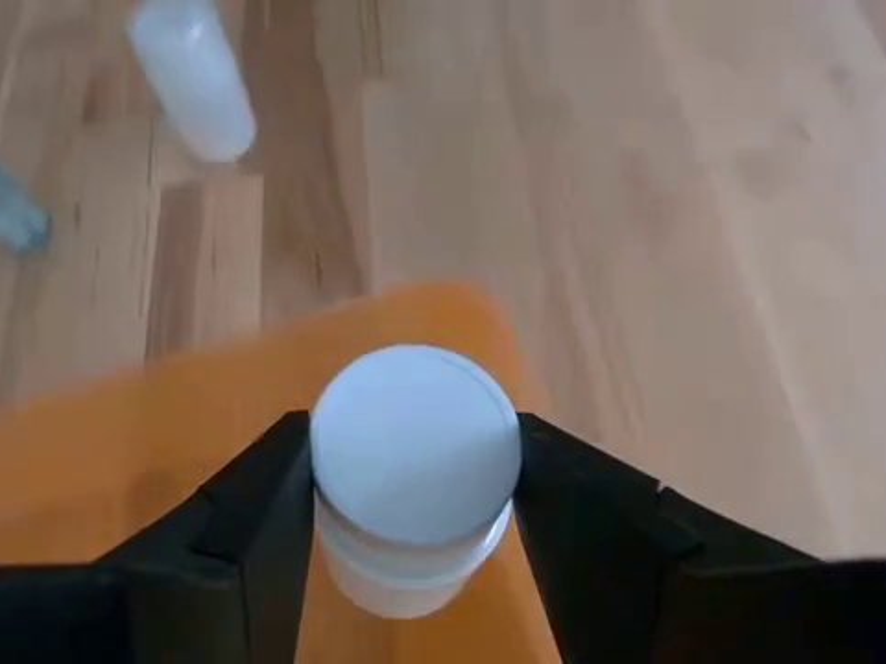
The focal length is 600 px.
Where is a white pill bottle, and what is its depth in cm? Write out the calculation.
Pixel: (418, 463)
Edges: (314, 482), (517, 482)
Size in the image = 517 − 314 = 203 px
Physical size ≈ 3.1 cm
Distance from the camera = focal length × physical size ÷ size in the image = 600 × 3.1 ÷ 203 = 9.2 cm
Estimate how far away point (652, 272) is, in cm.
22.0
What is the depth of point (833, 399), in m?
0.195
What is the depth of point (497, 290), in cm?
22.3
